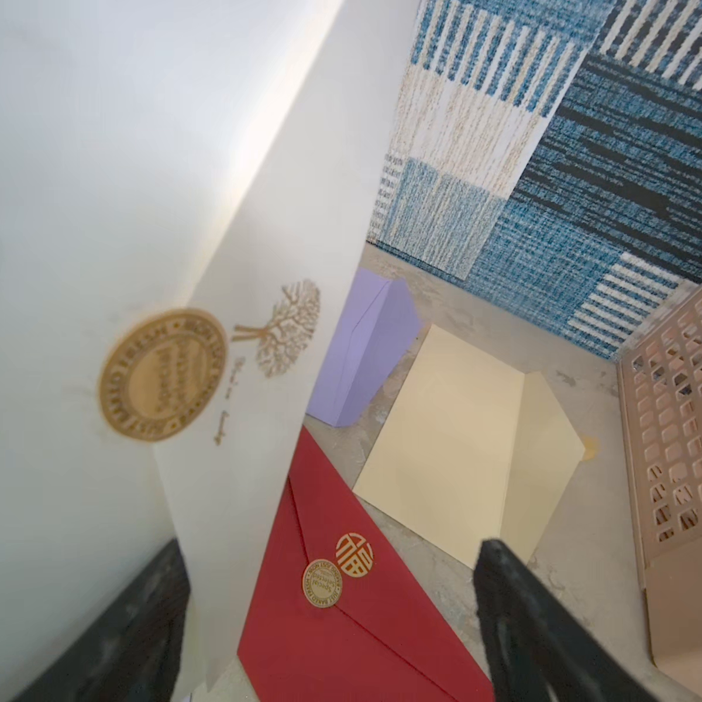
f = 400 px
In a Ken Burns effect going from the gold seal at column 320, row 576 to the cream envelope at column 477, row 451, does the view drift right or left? right
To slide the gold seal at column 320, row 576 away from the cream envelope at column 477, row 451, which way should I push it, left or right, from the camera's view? left
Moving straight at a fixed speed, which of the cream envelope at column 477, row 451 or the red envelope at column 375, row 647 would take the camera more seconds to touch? the cream envelope
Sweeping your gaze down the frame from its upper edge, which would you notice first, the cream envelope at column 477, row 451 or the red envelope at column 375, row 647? the cream envelope
